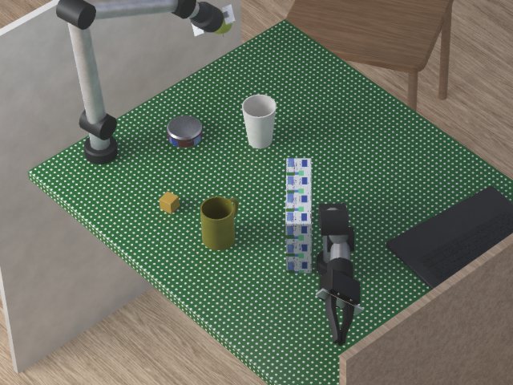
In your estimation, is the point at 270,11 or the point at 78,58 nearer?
the point at 78,58

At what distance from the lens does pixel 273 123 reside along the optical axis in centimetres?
483.5

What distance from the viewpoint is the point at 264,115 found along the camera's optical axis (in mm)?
4872

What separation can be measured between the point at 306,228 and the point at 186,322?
4.233ft

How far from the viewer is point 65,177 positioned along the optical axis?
4.814 meters

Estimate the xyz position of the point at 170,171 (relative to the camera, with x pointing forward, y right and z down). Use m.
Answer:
(4.821, -0.205, -0.050)

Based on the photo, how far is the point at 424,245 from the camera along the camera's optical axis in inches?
181.55

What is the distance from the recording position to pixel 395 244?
4617mm

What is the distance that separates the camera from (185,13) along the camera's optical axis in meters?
4.815

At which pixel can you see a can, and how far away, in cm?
[184, 131], 486.5 cm

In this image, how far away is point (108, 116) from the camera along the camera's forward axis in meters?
4.770

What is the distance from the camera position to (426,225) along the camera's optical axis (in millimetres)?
4656

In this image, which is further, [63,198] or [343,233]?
[63,198]

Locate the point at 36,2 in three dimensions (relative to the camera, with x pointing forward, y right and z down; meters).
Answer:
(6.708, -0.727, -0.629)

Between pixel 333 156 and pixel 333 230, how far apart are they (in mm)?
535

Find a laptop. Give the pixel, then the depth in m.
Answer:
(454,237), 4.629 m

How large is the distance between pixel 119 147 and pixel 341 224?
2.528ft

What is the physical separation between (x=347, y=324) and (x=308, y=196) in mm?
356

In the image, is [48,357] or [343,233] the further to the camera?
[48,357]
